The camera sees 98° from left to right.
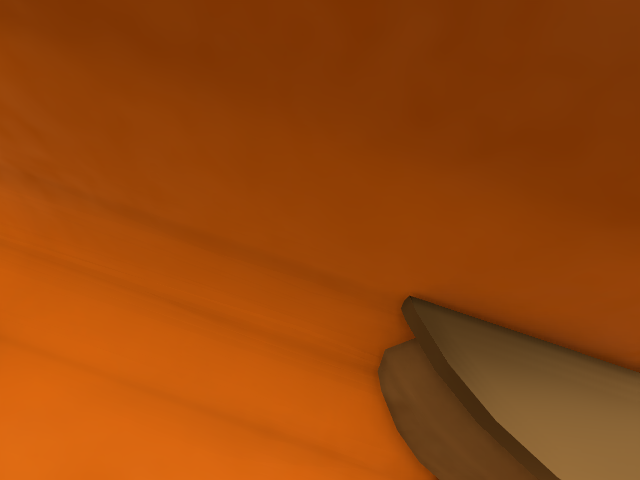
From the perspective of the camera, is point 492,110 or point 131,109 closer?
point 492,110

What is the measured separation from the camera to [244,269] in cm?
25.3

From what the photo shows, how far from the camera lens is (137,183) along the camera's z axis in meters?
0.21

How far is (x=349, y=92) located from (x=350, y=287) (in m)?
0.16

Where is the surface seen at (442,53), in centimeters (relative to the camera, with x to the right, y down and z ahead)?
(4.3, -6.6, 9.9)

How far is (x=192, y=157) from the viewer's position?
172 millimetres

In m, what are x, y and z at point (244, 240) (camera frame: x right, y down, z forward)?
(-0.062, 0.000, 0.229)

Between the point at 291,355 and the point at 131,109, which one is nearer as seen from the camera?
the point at 131,109

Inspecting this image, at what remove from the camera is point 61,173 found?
22.6 cm

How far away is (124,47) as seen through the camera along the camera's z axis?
0.13 m

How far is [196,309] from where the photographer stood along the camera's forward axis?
30.8cm

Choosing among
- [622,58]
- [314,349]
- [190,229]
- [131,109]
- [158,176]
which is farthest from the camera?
[314,349]

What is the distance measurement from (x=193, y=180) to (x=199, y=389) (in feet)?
0.83

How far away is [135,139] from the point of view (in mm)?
173

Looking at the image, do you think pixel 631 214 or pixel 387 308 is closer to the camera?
pixel 631 214

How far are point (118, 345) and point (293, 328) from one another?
20.8cm

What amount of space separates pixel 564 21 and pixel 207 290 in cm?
29.8

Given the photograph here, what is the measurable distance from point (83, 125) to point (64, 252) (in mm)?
194

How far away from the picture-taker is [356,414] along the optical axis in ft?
1.02

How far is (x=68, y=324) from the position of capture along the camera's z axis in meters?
0.32

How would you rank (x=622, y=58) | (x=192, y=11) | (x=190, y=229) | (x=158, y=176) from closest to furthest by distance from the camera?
(x=622, y=58), (x=192, y=11), (x=158, y=176), (x=190, y=229)

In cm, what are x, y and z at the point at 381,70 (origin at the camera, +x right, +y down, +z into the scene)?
(2.4, -6.6, 10.8)

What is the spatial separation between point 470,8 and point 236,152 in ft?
0.40
